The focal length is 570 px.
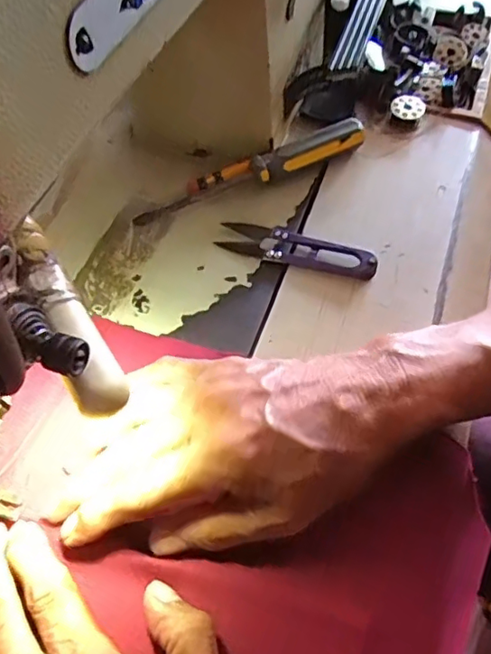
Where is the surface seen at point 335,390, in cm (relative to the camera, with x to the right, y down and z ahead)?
(3.9, 2.7, 24.7)

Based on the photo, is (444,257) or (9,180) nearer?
(9,180)

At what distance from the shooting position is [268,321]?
1.091 feet

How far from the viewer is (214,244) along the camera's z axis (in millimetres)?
366

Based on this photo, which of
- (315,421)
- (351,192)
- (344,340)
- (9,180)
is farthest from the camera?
(351,192)

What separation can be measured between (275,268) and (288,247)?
0.68 inches

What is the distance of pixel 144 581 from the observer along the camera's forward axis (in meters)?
0.253

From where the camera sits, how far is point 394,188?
391 mm

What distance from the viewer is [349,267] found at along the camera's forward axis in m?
0.345

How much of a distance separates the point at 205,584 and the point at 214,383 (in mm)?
87

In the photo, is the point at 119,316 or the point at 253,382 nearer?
the point at 253,382

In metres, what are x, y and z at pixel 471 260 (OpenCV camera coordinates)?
(0.148, -0.044, 0.366)

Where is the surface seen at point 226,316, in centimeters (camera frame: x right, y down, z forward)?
(-1.1, -0.6, 33.6)

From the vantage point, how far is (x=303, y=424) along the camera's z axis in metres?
0.237

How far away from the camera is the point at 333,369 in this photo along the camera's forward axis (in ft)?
0.849

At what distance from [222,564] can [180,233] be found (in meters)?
0.205

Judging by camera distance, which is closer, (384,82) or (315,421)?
(315,421)

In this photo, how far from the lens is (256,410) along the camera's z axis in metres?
0.239

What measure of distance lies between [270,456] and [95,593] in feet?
0.342

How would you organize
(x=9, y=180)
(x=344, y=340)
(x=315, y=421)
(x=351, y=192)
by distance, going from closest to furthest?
(x=9, y=180) → (x=315, y=421) → (x=344, y=340) → (x=351, y=192)

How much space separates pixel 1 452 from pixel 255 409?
5.44 inches

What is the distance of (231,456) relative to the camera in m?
0.230

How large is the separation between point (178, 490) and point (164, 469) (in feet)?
0.033
